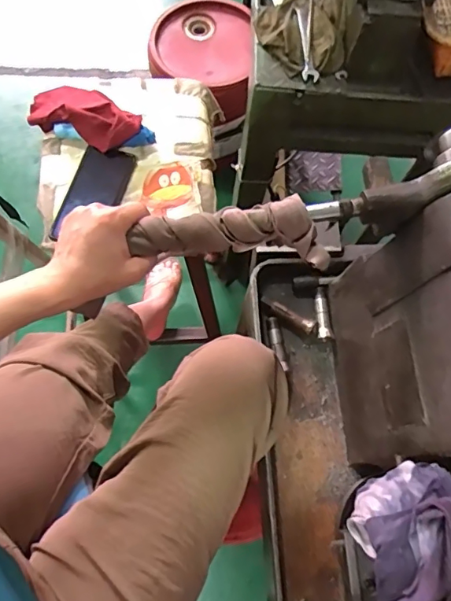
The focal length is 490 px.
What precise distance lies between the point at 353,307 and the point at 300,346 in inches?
3.77

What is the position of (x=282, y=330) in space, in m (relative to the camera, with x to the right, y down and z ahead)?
(0.074, 0.040, 0.641)

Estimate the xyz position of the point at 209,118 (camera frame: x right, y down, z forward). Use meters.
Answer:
(-0.026, -0.293, 0.788)

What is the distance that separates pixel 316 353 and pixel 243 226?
10.28 inches

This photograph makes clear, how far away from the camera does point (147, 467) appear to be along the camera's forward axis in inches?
17.50

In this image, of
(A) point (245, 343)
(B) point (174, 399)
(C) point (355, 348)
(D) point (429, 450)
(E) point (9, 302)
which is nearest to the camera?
(E) point (9, 302)

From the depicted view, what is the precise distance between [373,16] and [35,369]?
66.3cm

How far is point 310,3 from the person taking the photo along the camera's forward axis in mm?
779

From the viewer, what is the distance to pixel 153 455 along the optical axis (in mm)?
449

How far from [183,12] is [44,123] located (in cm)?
75.9

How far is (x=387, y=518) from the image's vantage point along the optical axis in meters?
0.368

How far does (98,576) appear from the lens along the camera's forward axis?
395mm

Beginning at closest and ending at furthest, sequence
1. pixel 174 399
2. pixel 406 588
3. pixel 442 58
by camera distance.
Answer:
pixel 406 588
pixel 174 399
pixel 442 58

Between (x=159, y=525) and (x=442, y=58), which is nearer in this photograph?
(x=159, y=525)

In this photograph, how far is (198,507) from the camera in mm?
421

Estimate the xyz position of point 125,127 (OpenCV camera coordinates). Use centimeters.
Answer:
(-14.6, -25.1, 70.8)

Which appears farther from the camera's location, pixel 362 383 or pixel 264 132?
pixel 264 132

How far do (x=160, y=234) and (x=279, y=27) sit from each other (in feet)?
1.772

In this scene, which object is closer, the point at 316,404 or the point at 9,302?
the point at 9,302

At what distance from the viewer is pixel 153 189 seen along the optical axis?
716 mm

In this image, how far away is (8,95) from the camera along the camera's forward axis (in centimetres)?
164.9

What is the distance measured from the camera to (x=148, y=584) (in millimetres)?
391

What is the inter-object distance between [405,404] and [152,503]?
25.4 centimetres
